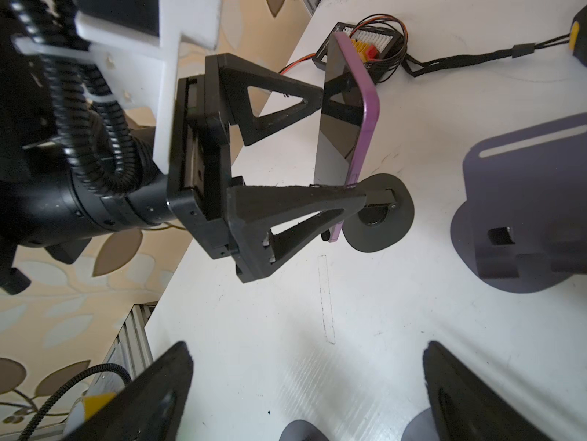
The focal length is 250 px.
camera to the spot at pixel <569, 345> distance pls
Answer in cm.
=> approx. 15.5 centimeters
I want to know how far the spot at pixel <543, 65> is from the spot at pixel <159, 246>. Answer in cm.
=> approx. 64.3 centimeters
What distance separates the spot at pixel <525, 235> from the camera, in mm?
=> approx. 140 millimeters
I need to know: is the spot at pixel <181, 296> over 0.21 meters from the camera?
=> yes
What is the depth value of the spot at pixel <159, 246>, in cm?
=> approx. 54.8 centimeters
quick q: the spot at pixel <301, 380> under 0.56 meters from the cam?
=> yes
